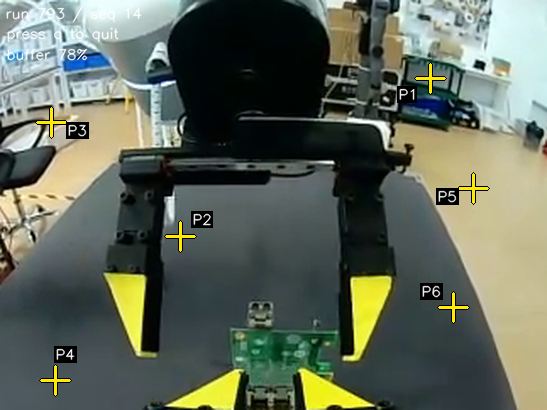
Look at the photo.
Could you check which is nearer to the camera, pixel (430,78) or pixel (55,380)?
Pixel (55,380).
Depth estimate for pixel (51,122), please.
10.0 ft.
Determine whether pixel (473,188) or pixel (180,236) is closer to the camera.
Pixel (180,236).
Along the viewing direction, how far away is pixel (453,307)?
1.3 ft.
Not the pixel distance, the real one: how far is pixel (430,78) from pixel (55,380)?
14.3 ft.
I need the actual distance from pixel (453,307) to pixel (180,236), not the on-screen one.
1.3 ft.
